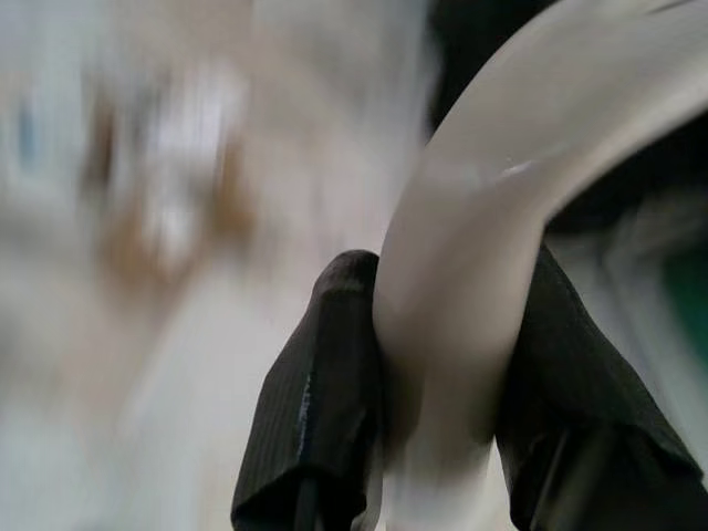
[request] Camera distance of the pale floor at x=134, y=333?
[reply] Estimated at 772 millimeters.
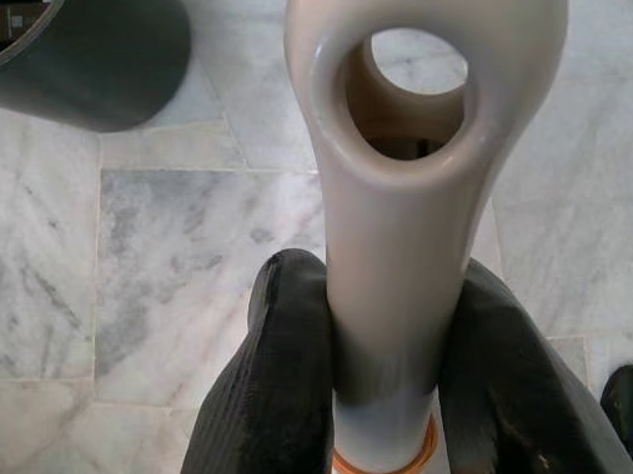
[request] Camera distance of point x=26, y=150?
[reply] Estimated at 754 millimeters.
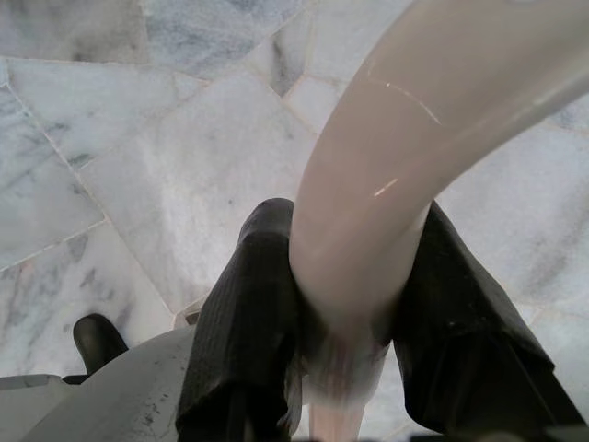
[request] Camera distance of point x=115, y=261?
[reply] Estimated at 668 millimeters.
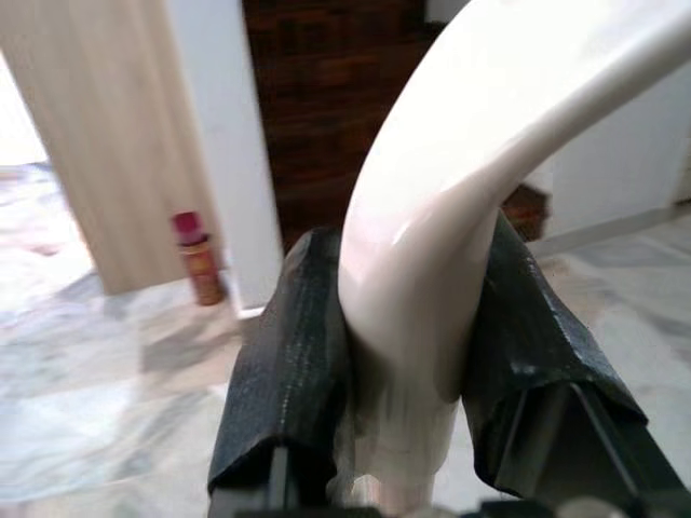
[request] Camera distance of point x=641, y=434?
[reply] Estimated at 61 millimeters.
